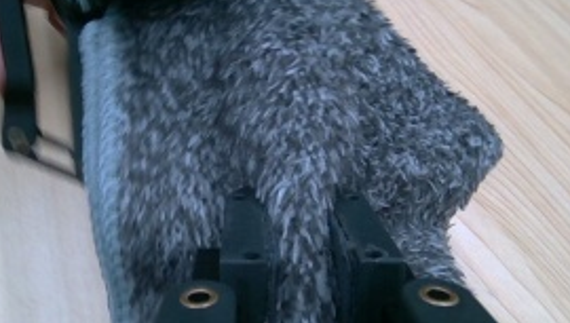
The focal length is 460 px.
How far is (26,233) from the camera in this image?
19.4 cm

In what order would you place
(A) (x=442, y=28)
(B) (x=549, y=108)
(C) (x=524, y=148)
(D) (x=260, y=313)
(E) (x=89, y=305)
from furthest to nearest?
1. (A) (x=442, y=28)
2. (B) (x=549, y=108)
3. (C) (x=524, y=148)
4. (E) (x=89, y=305)
5. (D) (x=260, y=313)

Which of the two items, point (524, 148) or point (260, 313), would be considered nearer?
point (260, 313)

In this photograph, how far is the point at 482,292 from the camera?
0.210m

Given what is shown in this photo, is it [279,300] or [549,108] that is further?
[549,108]

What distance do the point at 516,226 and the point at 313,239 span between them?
0.604ft

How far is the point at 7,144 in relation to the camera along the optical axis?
12.7 cm

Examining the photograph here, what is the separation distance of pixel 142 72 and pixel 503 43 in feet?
0.902

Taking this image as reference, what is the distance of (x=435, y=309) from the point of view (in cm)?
6.5

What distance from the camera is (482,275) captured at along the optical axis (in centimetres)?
21.6

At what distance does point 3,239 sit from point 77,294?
43 mm

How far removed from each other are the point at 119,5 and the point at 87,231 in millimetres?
105

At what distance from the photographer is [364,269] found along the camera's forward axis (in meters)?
0.072

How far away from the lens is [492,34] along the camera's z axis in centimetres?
32.5

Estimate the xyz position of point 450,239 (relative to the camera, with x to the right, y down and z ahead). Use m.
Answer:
(0.079, 0.038, 0.224)

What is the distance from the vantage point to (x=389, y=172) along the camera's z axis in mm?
108

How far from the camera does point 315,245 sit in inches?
3.42

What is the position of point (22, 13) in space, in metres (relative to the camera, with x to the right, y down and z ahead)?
(-0.074, -0.042, 0.126)

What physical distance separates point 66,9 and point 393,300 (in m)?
0.122

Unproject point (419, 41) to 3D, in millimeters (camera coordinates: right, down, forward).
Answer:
(87, -78, 311)

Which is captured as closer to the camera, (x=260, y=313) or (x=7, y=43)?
(x=260, y=313)

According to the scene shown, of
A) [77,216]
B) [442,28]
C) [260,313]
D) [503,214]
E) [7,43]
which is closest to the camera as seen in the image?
[260,313]

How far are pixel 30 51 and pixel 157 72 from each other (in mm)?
40
